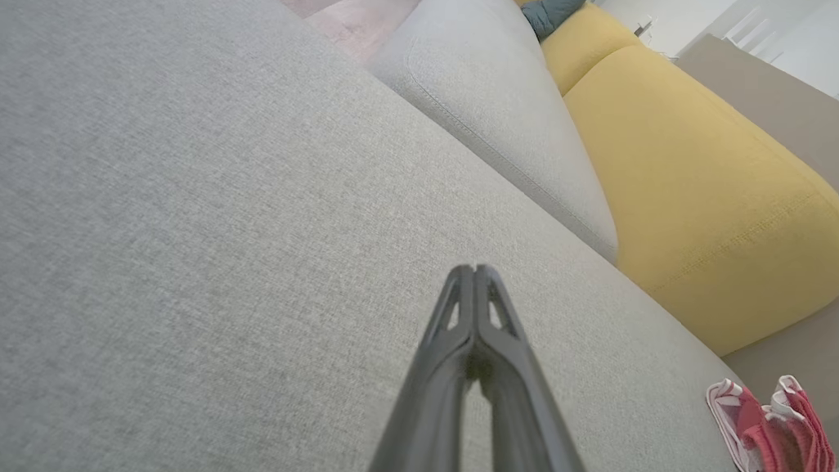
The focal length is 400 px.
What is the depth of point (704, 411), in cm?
41.7
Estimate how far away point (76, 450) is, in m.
0.113
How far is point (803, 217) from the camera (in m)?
0.646
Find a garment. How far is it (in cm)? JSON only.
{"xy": [774, 445], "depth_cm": 37.2}
